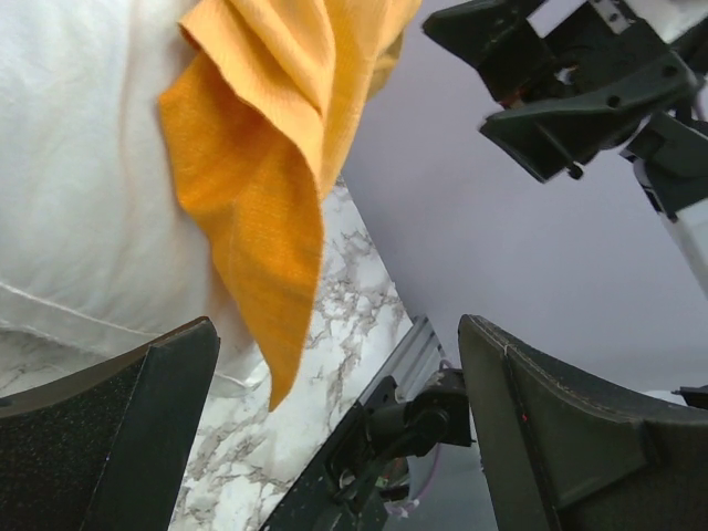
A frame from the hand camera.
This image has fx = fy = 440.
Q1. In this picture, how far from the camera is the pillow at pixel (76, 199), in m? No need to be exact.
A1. 0.18 m

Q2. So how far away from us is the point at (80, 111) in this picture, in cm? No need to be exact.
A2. 16 cm

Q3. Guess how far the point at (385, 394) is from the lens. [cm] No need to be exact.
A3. 60 cm

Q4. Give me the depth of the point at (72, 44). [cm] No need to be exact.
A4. 16 cm

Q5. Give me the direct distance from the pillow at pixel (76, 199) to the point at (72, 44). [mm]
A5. 58 mm

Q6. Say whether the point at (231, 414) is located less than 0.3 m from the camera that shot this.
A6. no

